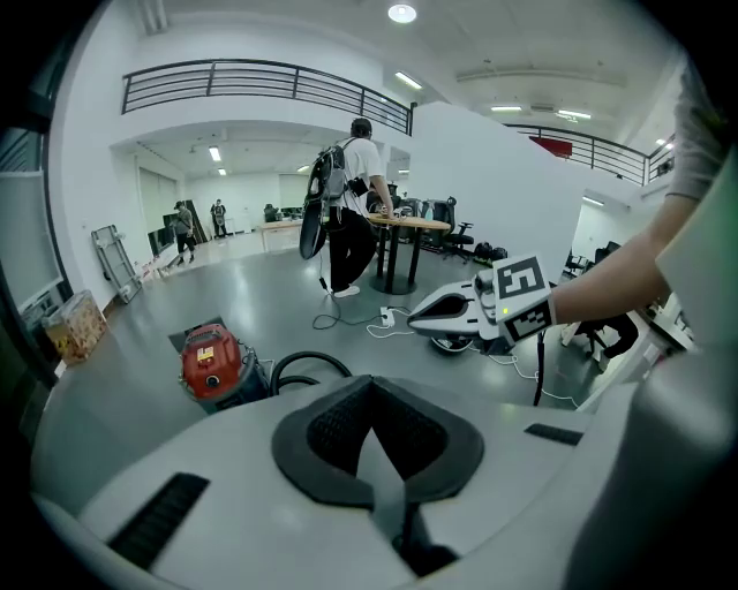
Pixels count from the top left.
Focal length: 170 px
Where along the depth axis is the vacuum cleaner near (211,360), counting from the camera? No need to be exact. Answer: The distance from the camera to the vacuum cleaner near (211,360) is 45 centimetres.
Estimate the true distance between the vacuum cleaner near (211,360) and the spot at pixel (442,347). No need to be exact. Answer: The direct distance between the vacuum cleaner near (211,360) and the spot at pixel (442,347) works out to 120 centimetres.
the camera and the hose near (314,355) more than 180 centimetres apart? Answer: No
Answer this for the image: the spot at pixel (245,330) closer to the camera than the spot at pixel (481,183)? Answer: Yes
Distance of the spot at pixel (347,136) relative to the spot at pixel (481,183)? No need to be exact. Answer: Measured point to point, the spot at pixel (481,183) and the spot at pixel (347,136) are 302 centimetres apart.
